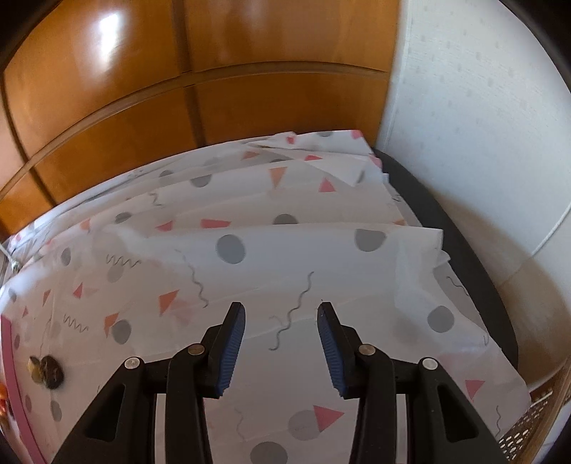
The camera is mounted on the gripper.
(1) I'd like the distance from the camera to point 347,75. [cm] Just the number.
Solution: 30.5
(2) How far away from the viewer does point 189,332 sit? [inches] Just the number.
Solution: 7.5
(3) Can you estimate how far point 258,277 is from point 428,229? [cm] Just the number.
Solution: 19.1
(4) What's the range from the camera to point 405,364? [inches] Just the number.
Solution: 2.6
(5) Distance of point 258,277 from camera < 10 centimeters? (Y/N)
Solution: N
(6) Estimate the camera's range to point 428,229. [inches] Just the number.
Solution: 7.9
